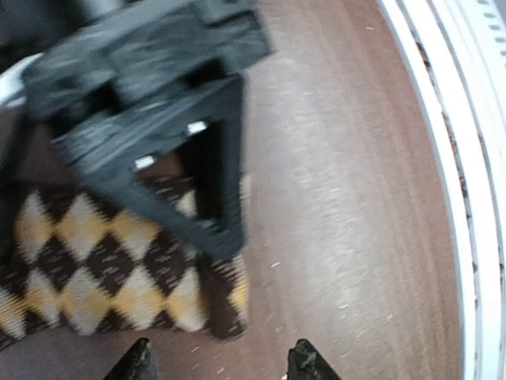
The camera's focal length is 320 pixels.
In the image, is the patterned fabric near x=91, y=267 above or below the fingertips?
Above
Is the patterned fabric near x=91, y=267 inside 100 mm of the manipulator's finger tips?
Yes
